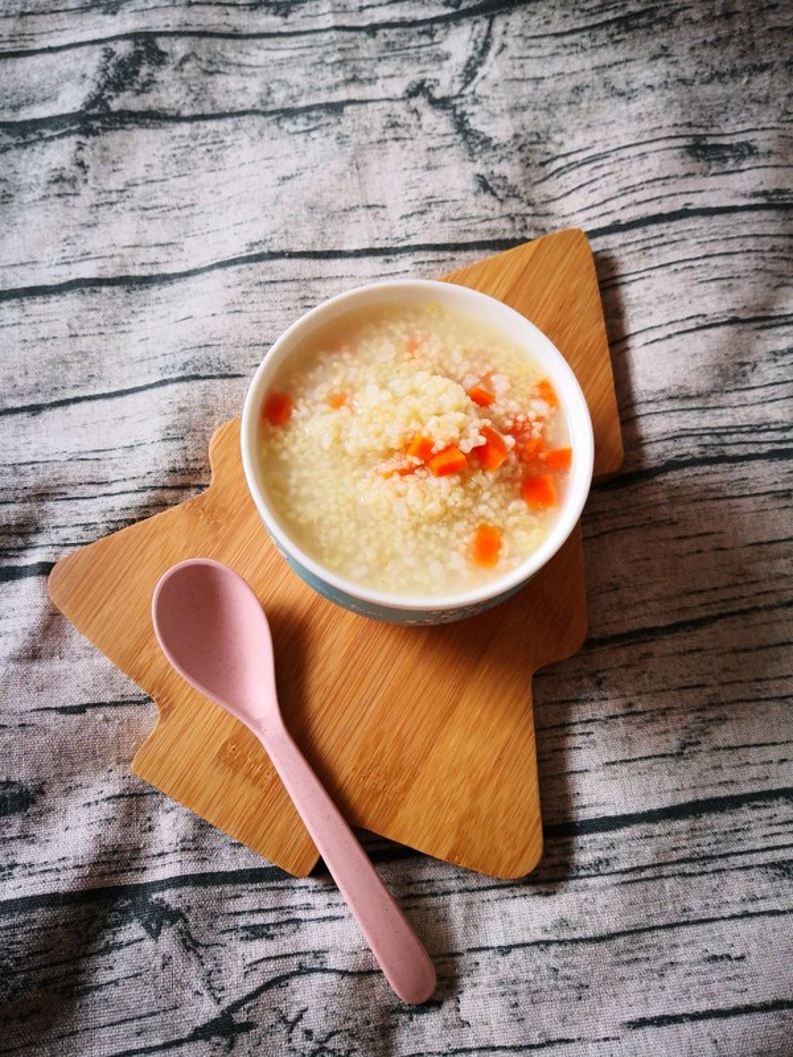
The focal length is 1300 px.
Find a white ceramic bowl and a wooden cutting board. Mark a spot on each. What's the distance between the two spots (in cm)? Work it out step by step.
White ceramic bowl: at (419, 603), depth ≈ 39.8 cm
Wooden cutting board: at (350, 669), depth ≈ 44.8 cm
Gap across the image ≈ 3.4 cm
Depth gap = 44.8 - 39.8 = 5.0 cm
Distance = √(gap across the image² + depth gap²) = √(3.4² + 5.0²) = 6.0 cm
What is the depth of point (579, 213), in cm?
51.4
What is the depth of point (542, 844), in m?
0.445
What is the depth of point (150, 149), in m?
0.515
